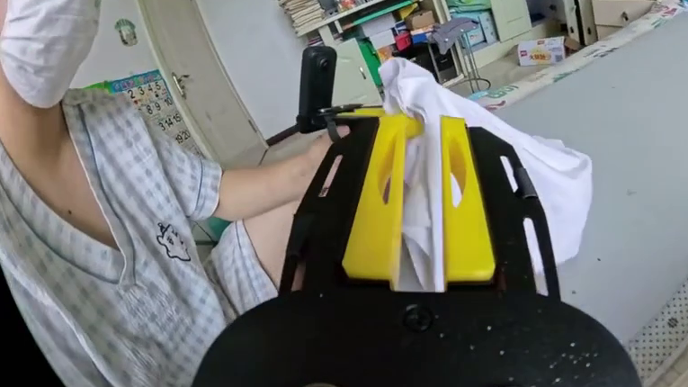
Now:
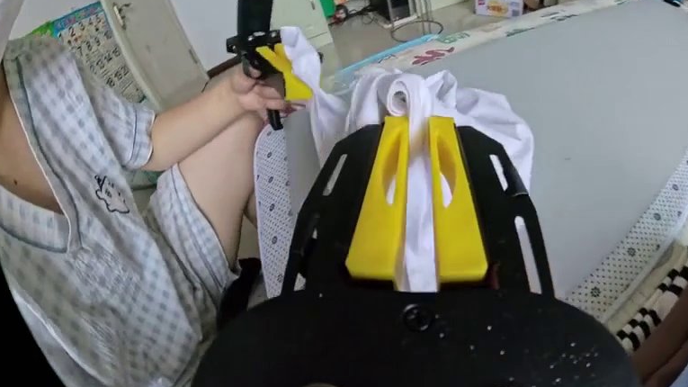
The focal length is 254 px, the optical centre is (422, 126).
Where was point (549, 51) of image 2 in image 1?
[614, 77]
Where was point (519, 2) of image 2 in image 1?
[560, 46]
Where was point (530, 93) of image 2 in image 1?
[610, 117]
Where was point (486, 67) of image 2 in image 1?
[561, 102]
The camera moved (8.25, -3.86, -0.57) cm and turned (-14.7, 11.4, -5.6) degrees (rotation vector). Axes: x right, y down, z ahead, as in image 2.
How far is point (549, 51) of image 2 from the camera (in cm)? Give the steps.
Same point in image 1: (614, 77)
Lens distortion: too large to triangulate
Estimated depth: about 66.1 cm
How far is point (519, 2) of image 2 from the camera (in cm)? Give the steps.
Same point in image 1: (560, 46)
Lens distortion: too large to triangulate
Estimated depth: about 239.9 cm
